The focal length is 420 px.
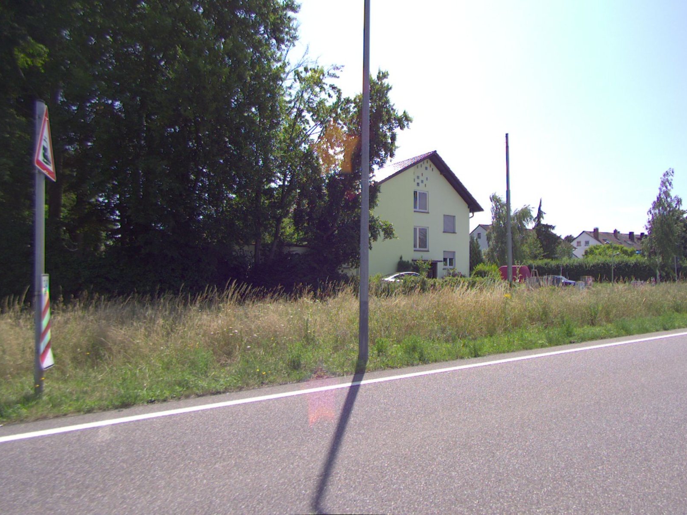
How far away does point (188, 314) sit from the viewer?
828 cm

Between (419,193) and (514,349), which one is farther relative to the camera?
(419,193)

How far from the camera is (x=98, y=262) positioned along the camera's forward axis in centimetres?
1605

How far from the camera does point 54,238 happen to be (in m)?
15.4

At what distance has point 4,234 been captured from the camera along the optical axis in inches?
561

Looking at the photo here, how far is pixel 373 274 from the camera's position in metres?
23.0

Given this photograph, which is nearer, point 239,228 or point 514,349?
point 514,349

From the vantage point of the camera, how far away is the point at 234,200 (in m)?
19.8

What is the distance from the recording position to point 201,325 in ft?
22.3

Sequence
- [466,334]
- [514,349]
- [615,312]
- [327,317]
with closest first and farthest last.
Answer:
[514,349], [327,317], [466,334], [615,312]

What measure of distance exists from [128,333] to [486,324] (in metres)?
7.21

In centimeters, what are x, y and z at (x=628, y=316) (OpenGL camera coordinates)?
(782, -156, -1158)

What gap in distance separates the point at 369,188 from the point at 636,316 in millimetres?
12090

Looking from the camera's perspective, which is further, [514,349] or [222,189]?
[222,189]

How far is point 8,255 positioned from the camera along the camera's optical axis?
47.6 ft

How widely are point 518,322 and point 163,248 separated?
39.8ft

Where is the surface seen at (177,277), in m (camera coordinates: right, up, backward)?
(-6.77, -0.79, -17.22)

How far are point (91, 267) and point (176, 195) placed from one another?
544 cm

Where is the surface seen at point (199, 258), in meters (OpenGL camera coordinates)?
(-6.01, -0.02, -17.67)

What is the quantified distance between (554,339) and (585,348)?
1.04m

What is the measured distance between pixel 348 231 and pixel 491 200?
45.3m

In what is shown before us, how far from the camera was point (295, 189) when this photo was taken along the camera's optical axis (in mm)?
22716

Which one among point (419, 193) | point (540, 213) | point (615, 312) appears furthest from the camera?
point (540, 213)
